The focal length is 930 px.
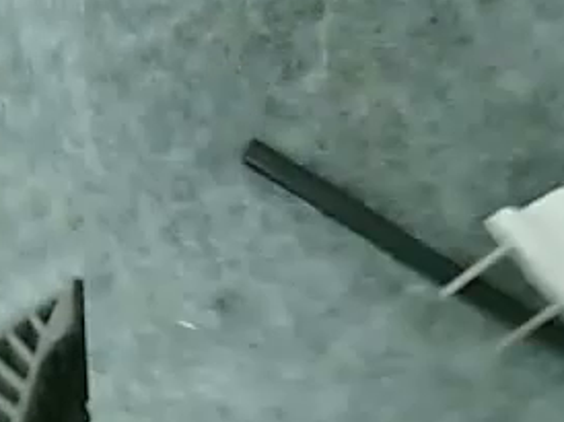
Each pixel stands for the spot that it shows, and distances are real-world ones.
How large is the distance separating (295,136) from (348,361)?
4.4cm

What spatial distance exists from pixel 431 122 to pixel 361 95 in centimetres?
1.4

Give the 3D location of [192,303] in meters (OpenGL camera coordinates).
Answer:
(-0.018, -0.019, -0.186)

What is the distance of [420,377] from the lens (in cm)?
18.0

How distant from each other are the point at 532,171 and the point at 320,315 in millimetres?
48

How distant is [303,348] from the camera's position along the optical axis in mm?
183

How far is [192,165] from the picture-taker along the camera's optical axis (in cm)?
18.7

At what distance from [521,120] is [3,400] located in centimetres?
11.6

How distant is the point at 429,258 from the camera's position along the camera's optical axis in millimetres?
181

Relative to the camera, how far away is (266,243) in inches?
7.28

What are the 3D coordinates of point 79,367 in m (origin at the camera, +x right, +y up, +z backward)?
(-0.026, -0.020, -0.118)

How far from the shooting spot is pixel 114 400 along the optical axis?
0.613 feet

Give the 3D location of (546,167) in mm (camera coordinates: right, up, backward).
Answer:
(49, 8, -179)

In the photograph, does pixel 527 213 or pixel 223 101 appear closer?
pixel 527 213

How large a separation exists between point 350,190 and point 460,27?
0.038m

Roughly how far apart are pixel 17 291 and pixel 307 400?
0.208 ft

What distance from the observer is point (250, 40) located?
0.188 metres

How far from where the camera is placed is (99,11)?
19.2 centimetres

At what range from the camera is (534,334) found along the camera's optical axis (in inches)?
6.99
